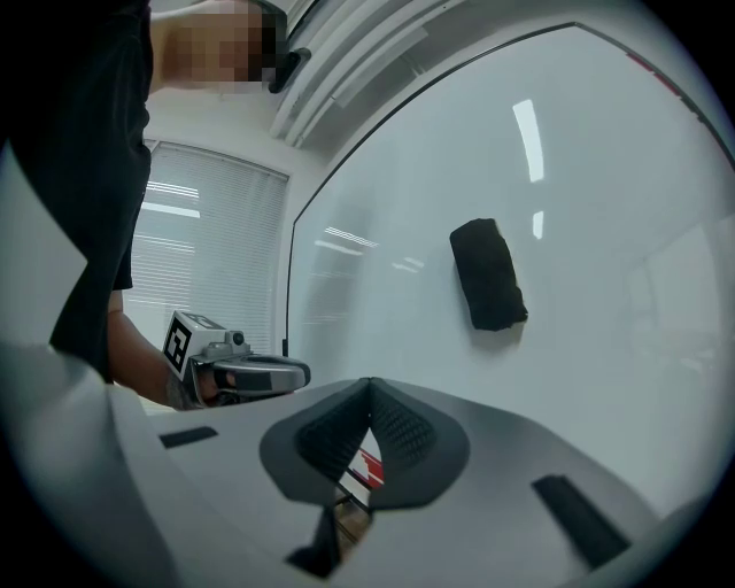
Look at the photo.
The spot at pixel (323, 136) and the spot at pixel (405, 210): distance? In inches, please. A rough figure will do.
76
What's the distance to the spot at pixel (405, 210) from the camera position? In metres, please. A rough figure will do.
0.28
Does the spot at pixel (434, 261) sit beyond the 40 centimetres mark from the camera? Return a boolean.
False
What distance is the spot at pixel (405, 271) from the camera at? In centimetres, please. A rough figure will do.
28
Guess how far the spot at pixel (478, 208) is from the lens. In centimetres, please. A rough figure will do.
19
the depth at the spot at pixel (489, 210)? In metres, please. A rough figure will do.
0.18
